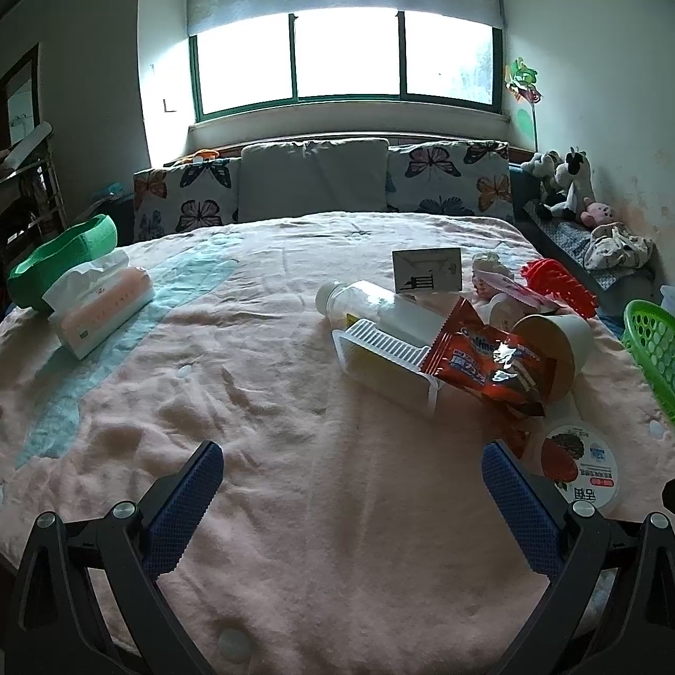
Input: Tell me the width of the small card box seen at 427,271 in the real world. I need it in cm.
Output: roughly 4.0 cm
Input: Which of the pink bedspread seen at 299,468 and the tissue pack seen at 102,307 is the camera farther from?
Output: the tissue pack
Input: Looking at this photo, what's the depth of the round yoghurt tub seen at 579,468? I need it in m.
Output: roughly 0.175 m
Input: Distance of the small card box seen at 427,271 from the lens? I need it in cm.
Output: roughly 28.3 cm
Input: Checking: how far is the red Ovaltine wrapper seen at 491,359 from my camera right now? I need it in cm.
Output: roughly 22.0 cm
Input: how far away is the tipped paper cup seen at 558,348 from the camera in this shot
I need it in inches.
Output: roughly 8.5 in
